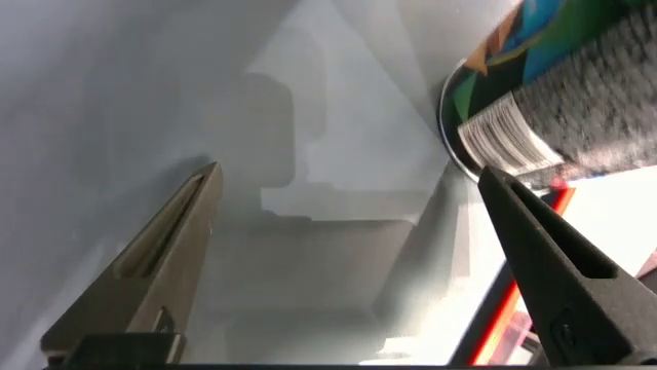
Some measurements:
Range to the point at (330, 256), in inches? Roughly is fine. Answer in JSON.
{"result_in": 5}
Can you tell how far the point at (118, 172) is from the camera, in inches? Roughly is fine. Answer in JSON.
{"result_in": 5}
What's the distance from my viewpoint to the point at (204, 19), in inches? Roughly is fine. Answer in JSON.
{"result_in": 6}
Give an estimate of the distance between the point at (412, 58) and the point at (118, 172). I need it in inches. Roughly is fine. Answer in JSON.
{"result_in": 5}
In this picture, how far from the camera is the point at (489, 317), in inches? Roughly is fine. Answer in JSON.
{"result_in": 5}
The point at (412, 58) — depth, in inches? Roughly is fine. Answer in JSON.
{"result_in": 6}
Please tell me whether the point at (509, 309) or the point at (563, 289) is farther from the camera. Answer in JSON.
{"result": "point at (509, 309)"}
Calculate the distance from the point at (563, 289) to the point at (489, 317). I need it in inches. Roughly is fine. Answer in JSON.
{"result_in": 2}
